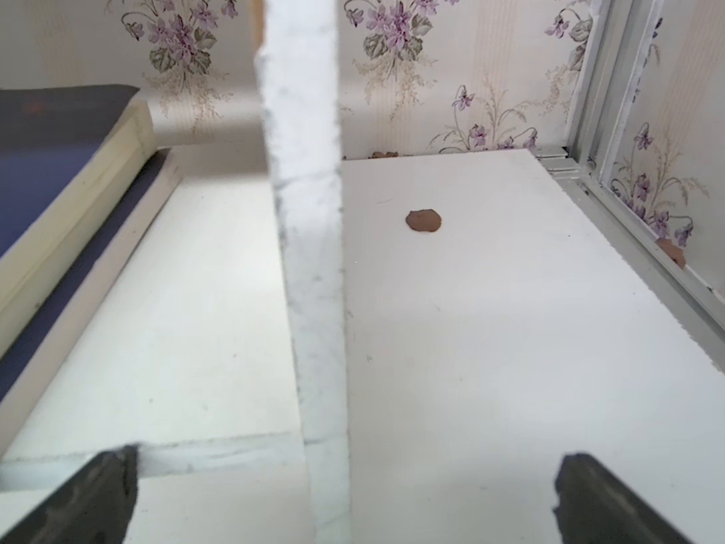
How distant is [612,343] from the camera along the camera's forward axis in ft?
0.949

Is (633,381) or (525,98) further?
(525,98)

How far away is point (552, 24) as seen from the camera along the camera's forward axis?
450 mm

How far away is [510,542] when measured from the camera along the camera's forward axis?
20.8 cm

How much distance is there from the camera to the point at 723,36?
1.187 ft

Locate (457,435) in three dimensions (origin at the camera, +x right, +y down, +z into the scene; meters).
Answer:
(0.047, 0.076, 0.243)

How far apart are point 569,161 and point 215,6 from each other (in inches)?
15.85

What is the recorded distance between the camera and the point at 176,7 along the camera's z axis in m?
0.406

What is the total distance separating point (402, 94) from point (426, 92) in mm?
27

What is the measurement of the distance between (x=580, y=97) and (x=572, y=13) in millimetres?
85

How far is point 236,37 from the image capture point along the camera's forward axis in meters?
0.427

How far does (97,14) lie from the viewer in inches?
15.83

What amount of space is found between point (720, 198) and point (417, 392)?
31.7 cm

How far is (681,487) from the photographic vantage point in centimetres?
22.8

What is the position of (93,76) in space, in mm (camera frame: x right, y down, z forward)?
(-283, -191, 434)

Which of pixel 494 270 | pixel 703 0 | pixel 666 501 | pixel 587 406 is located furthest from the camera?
pixel 703 0

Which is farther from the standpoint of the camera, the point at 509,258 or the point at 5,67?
the point at 5,67

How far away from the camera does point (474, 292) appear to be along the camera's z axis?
32.0 cm

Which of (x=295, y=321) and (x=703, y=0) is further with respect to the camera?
(x=703, y=0)

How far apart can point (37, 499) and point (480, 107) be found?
18.97 inches

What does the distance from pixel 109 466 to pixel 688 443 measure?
26.5 centimetres

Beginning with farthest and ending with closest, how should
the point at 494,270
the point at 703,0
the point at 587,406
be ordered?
the point at 703,0
the point at 494,270
the point at 587,406

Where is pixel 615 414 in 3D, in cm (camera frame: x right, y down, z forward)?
(13.2, 6.8, 25.4)
